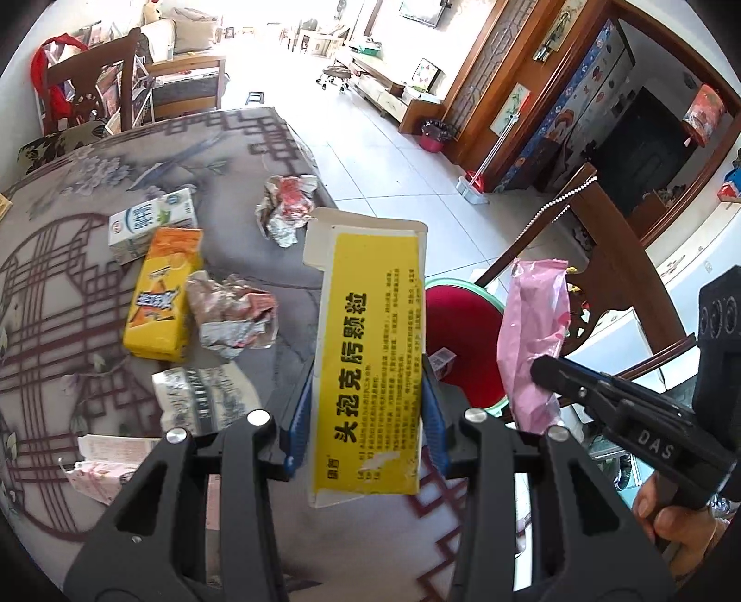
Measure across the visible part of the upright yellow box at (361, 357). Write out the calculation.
Real size ≈ 3.9 cm
Opposite edges: (315, 357), (421, 359)
Apparent size = √((421 - 315)² + (359 - 357)²) = 106 px
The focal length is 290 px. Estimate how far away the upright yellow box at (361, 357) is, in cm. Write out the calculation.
Distance from the camera = focal length · real size / apparent size = 290 · 3.9 / 106 = 10.7 cm
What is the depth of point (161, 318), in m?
0.196
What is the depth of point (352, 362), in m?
0.099
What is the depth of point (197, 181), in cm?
33.5
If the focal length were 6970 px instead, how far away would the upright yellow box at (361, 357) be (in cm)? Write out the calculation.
Distance from the camera = focal length · real size / apparent size = 6970 · 3.9 / 106 = 256.4 cm
